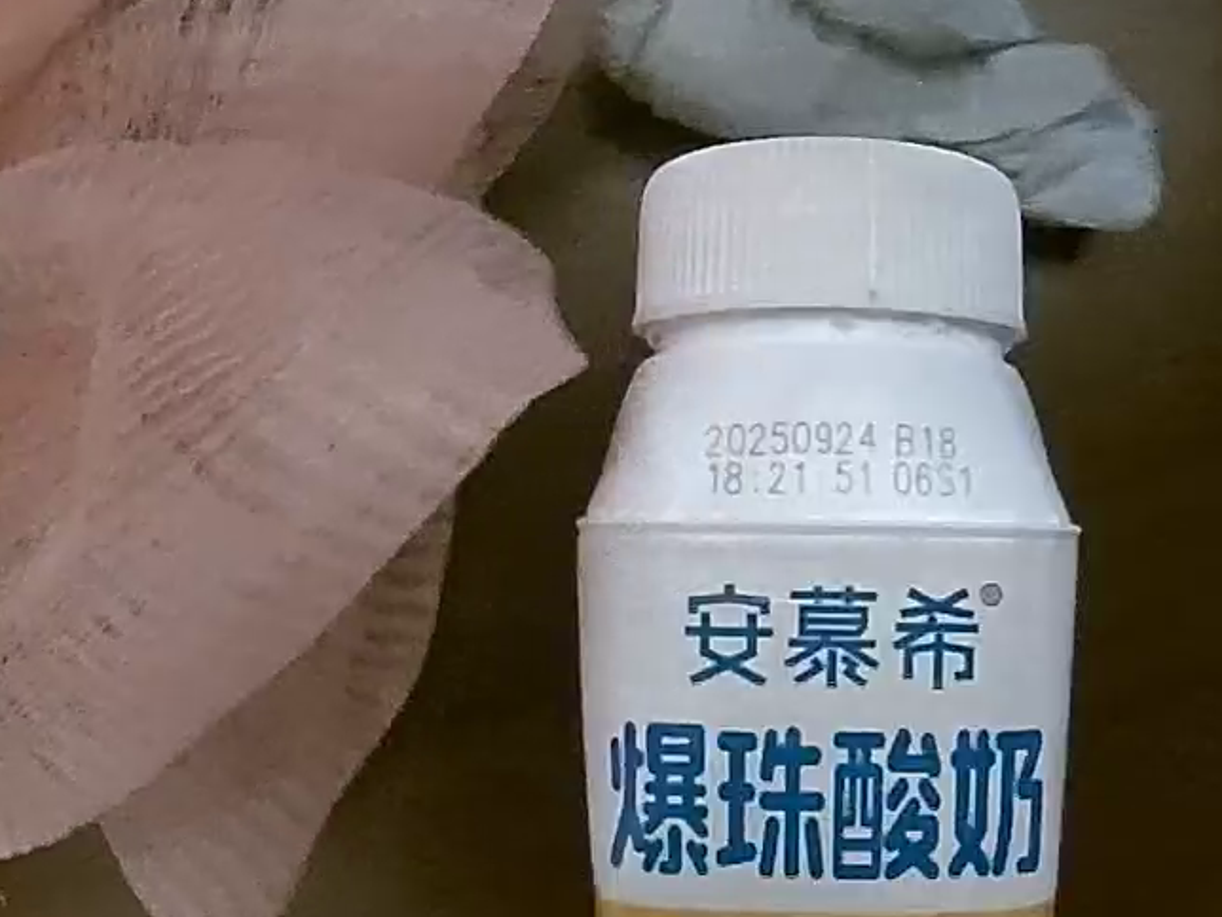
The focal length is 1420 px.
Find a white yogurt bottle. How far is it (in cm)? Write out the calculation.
Location: (826, 711)
Edges: (584, 760), (1066, 766)
Size in pixels = √((1066 - 584)² + (766 - 760)²) = 482 px
Real size ≈ 3.9 cm
Distance from the camera = focal length · real size / size in pixels = 1420 · 3.9 / 482 = 11.5 cm
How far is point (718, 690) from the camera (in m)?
0.111
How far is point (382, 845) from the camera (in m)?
0.177
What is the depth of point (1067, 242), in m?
0.175
